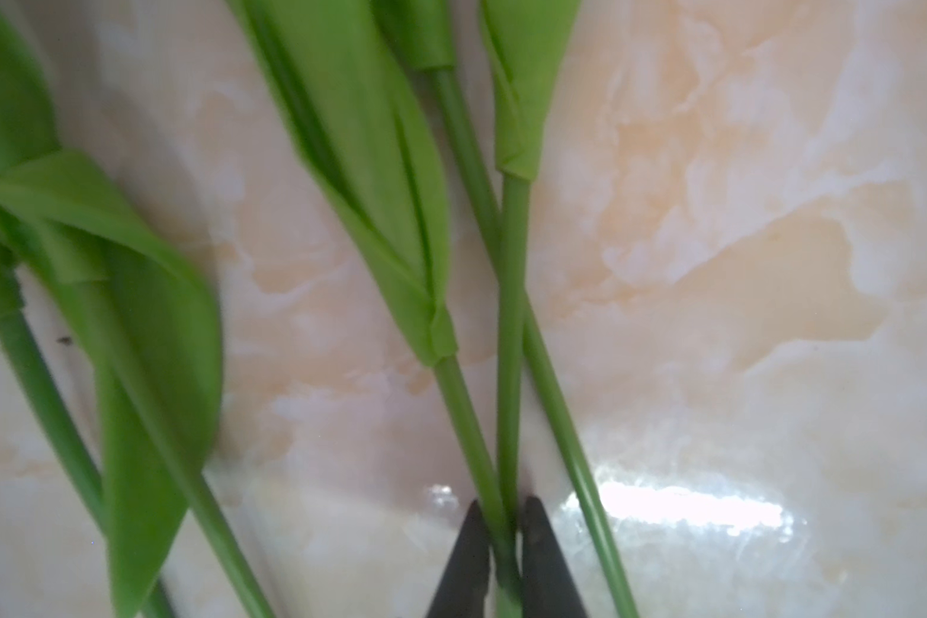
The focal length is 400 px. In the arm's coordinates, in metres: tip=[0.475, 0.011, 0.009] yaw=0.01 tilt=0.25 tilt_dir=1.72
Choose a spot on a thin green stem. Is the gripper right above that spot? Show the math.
Thin green stem: pixel (50, 413)
Where the gripper would land: (499, 514)
Offset right in the image ≈ -0.099 m
Offset up in the image ≈ 0.028 m
Image right, in the arm's axes = (cos(yaw), sin(yaw)) = (cos(0.01), sin(0.01)) = (1.000, 0.010)
Image up, in the arm's axes = (-sin(yaw), cos(yaw)) = (-0.010, 1.000)
Move = offset right * image right + offset up * image up = -0.099 * (1.000, 0.010) + 0.028 * (-0.010, 1.000) = (-0.099, 0.027) m
New position = tip + move = (0.475, 0.011) + (-0.099, 0.027) = (0.376, 0.038) m
Length of the move = sqrt((-0.099)^2 + 0.027^2) = 0.103 m
Lined up (within 0.02 m)? 0.103 >= 0.02, so no
